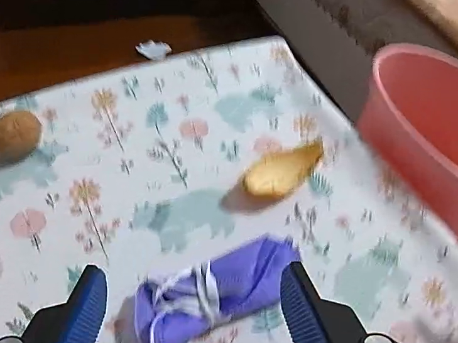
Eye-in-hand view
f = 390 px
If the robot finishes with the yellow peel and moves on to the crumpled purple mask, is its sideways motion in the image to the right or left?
left
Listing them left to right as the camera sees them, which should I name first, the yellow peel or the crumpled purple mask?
the crumpled purple mask
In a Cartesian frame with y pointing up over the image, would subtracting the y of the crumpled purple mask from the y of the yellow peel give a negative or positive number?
positive
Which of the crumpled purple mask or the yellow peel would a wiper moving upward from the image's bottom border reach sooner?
the crumpled purple mask
